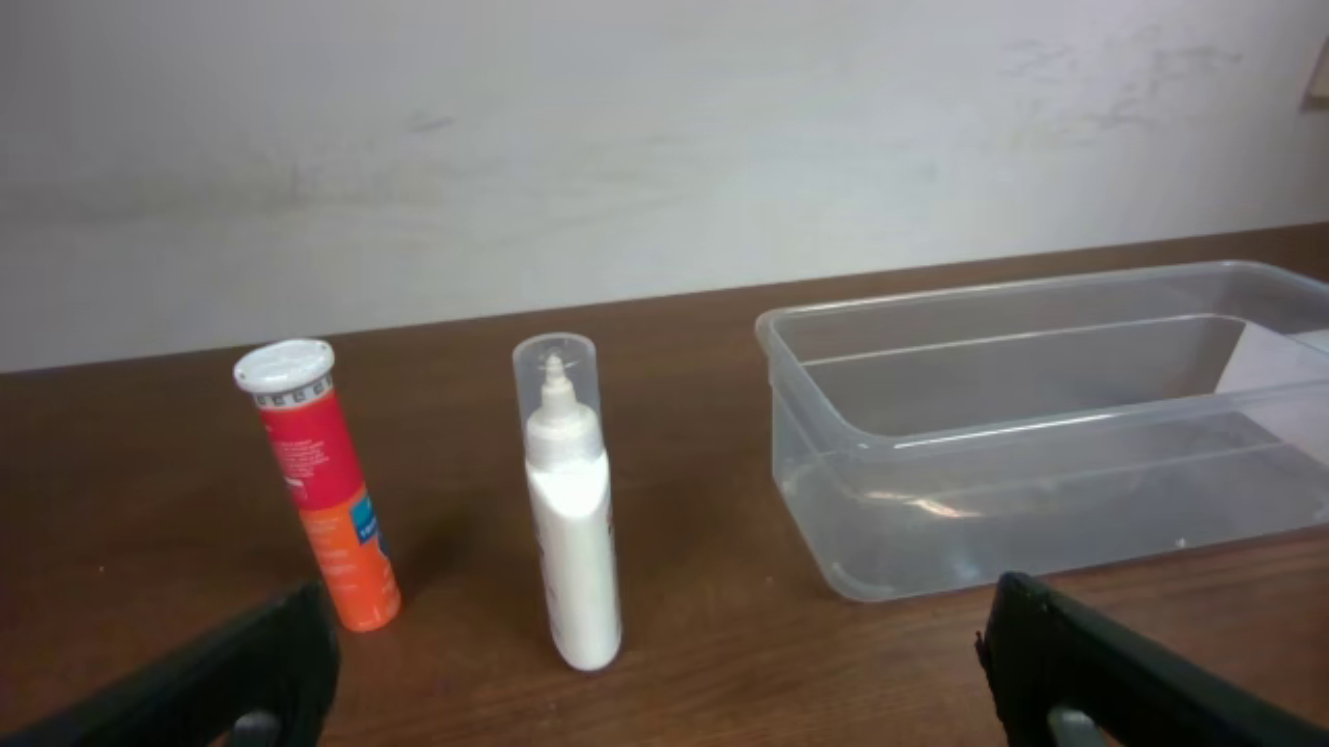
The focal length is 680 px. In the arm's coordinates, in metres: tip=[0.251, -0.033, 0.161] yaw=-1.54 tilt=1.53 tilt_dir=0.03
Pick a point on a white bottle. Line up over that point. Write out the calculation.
White bottle: pixel (565, 445)
Going straight down, the gripper lands: below the picture
Error right in the picture ≈ -0.036 m
Error up in the picture ≈ 0.130 m
Picture right, in the arm's axes = (cos(yaw), sin(yaw)) = (cos(-1.54), sin(-1.54)) = (0.031, -1.000)
Picture up, in the arm's axes = (-sin(yaw), cos(yaw)) = (1.000, 0.031)
Move = error right × picture right + error up × picture up = -0.036 × (0.031, -1.000) + 0.130 × (1.000, 0.031) = (0.129, 0.040) m
Goal = tip + move = (0.251, -0.033) + (0.129, 0.040) = (0.380, 0.007) m
Length of the move = √(0.129² + 0.040²) = 0.135 m
Lined up before the move (within 0.02 m)? 0.135 ≥ 0.02, so no
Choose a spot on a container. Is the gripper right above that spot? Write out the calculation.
Container: pixel (1041, 426)
Going straight down, the gripper lands: below the picture
Error right in the picture ≈ 0.148 m
Error up in the picture ≈ 0.157 m
Picture right, in the arm's axes = (cos(yaw), sin(yaw)) = (cos(-1.54), sin(-1.54)) = (0.031, -1.000)
Picture up, in the arm's axes = (-sin(yaw), cos(yaw)) = (1.000, 0.031)
Move = error right × picture right + error up × picture up = 0.148 × (0.031, -1.000) + 0.157 × (1.000, 0.031) = (0.162, -0.143) m
Goal = tip + move = (0.251, -0.033) + (0.162, -0.143) = (0.413, -0.176) m
Length of the move = √(0.162² + (-0.143)²) = 0.216 m
Lined up (within 0.02 m)? 0.216 ≥ 0.02, so no
